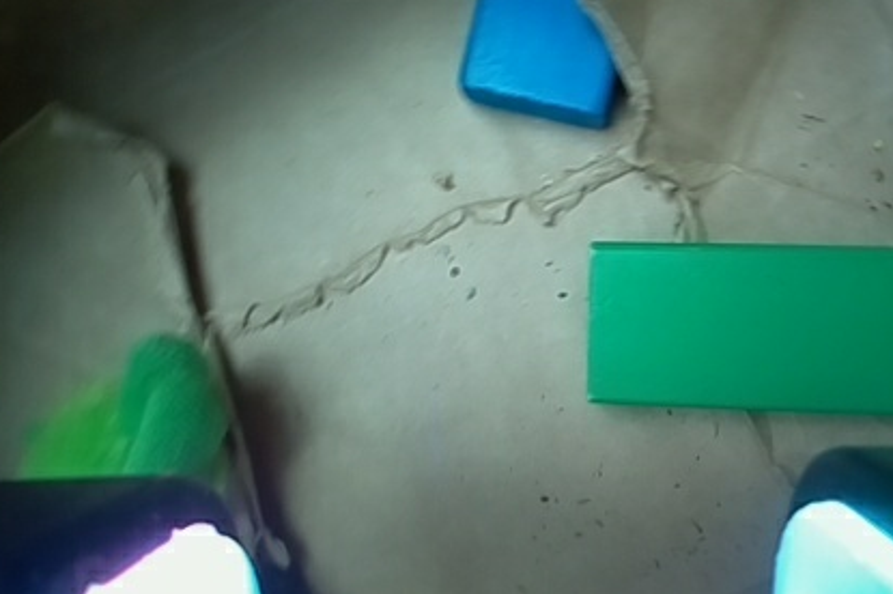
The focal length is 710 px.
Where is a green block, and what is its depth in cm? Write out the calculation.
Location: (745, 326)
Edges: (764, 409), (769, 245)
Size in pixels = sqrt((769 - 764)^2 + (409 - 245)^2) = 164 px
True size: about 2.8 cm
Depth = focal length * true size / size in pixels = 710 * 2.8 / 164 = 12.1 cm
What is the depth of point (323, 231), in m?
0.155
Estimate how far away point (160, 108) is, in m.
0.163
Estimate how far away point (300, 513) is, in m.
0.149
